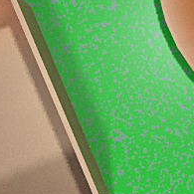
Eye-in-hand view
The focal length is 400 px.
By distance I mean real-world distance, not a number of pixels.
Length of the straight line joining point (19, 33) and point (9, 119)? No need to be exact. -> 6cm
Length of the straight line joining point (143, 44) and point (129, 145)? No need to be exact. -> 8cm
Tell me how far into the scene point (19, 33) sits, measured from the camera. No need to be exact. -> 32cm
